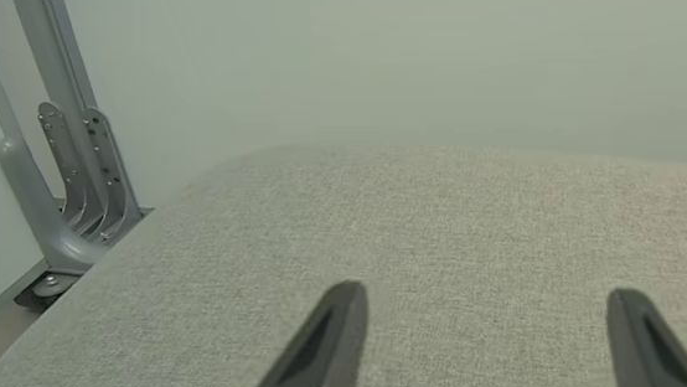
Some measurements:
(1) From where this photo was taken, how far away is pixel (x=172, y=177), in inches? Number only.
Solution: 36.9
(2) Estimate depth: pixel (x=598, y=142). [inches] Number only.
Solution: 28.7
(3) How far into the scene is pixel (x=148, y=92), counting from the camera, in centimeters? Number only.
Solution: 88.4
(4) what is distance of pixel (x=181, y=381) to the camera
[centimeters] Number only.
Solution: 28.2
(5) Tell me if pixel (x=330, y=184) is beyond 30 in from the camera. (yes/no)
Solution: no
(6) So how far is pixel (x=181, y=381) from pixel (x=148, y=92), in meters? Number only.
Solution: 0.664
